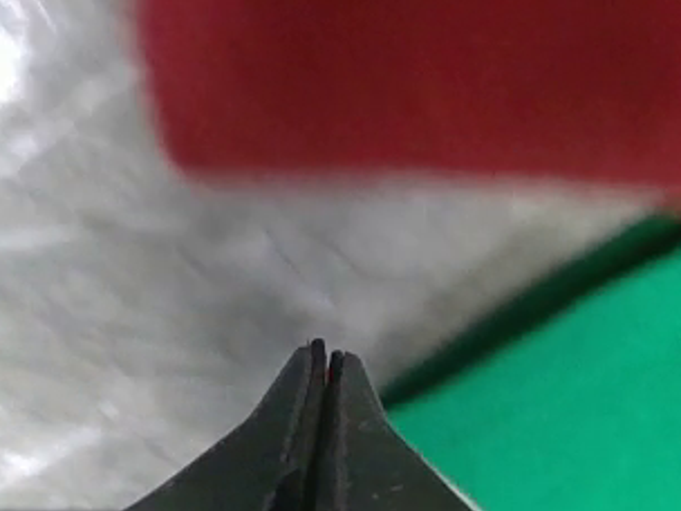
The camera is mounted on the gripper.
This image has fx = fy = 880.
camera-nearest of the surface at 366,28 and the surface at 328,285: surface at 366,28
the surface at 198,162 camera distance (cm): 13.4
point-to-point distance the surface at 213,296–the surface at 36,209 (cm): 3.1
